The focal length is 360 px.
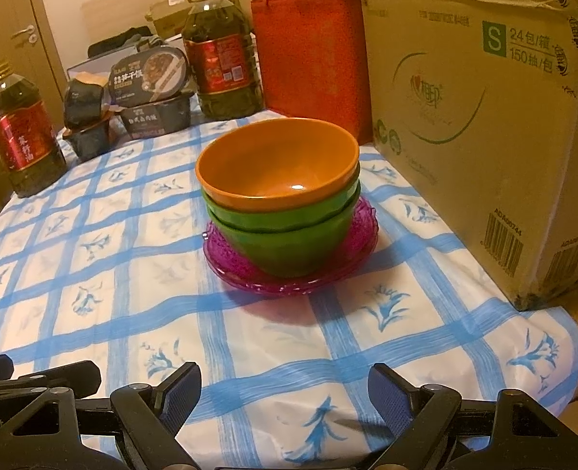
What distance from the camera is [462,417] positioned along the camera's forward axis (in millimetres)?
77

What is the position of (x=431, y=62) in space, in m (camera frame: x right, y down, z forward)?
(0.157, -0.197, 0.350)

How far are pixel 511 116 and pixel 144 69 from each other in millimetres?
771

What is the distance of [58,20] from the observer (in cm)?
147.2

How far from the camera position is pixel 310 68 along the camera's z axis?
624mm

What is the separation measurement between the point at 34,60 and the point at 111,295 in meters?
2.04

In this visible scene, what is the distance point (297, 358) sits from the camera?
305 millimetres

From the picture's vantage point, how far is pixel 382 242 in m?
0.41

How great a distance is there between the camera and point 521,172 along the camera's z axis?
0.26 metres

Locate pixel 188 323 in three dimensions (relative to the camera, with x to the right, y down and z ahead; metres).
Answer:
(-0.103, 0.089, 0.352)

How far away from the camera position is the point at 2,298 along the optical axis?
43.1 cm

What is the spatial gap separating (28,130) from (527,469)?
3.090 ft

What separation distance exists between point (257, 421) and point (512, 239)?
284mm

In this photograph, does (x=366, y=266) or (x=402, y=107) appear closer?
(x=366, y=266)

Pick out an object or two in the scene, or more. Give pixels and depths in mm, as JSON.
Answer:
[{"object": "orange bowl", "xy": [279, 166], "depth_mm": 399}, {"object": "blue-checked tablecloth", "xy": [93, 277], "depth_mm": 435}, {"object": "large cardboard box", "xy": [517, 118], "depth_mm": 248}]

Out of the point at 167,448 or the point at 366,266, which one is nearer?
the point at 167,448

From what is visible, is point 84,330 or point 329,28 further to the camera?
point 329,28

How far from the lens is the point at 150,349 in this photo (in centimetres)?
33.4
